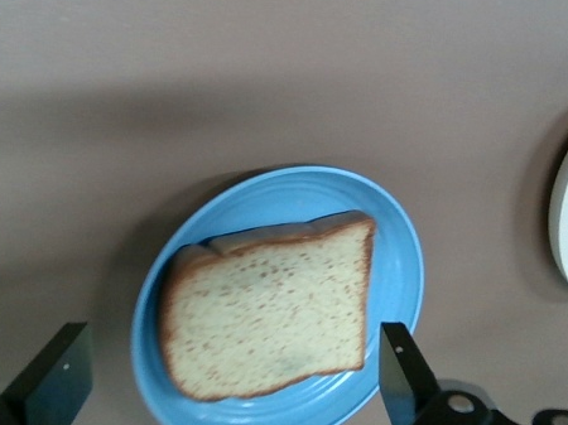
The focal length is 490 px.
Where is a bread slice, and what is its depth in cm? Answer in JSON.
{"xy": [265, 305], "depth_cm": 30.1}
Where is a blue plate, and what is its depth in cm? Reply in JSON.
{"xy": [302, 413], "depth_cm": 34.2}
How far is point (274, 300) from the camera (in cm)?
30.2
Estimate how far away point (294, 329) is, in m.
0.31
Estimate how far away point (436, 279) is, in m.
0.39
